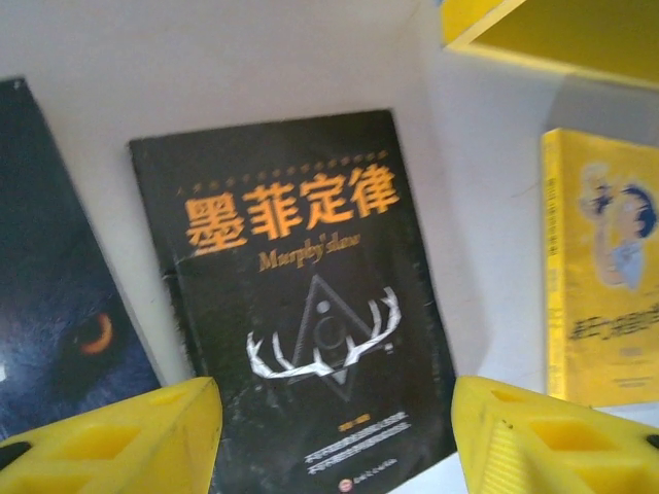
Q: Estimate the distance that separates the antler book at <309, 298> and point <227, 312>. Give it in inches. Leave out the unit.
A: 1.7
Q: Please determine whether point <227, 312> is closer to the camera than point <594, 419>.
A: No
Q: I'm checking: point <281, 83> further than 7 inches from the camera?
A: Yes
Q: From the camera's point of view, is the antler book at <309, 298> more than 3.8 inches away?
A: Yes
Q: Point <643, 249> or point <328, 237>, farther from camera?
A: point <643, 249>
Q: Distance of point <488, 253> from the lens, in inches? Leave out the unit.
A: 11.3
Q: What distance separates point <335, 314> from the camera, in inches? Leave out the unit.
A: 8.6
